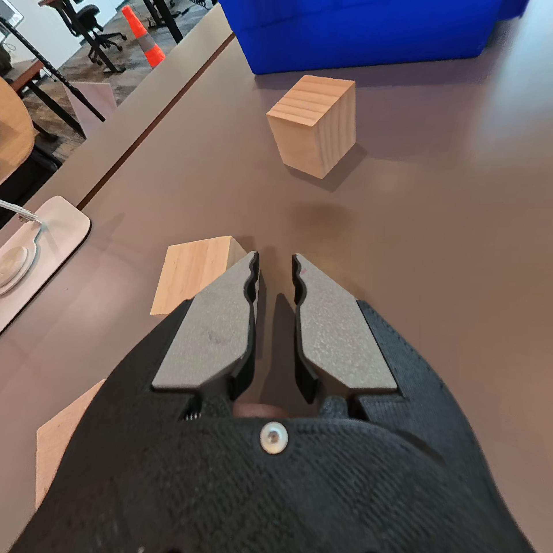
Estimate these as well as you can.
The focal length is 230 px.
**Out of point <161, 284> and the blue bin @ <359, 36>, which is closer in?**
point <161, 284>

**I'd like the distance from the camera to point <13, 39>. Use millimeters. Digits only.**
3884

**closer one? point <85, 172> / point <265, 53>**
point <265, 53>

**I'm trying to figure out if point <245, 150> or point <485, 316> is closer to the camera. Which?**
point <485, 316>

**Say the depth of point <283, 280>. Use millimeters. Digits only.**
182

